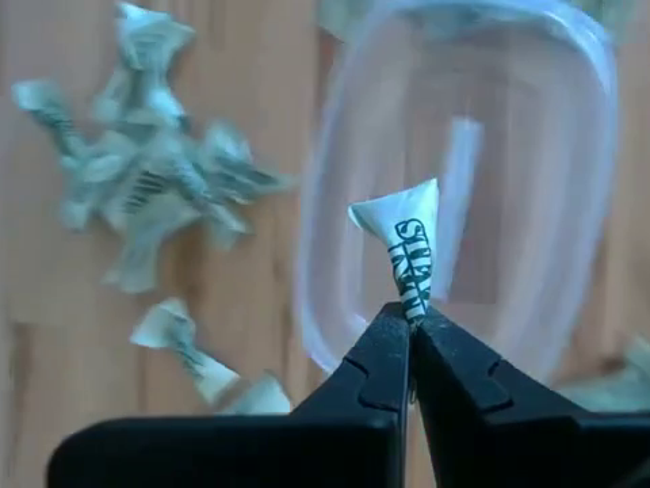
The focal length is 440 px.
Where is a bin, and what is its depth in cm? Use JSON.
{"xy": [325, 231], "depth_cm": 20.8}
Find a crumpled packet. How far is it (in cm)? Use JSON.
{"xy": [410, 296], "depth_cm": 10.3}
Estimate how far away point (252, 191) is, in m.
0.20
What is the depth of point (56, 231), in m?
0.24
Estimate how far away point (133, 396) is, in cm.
23.2
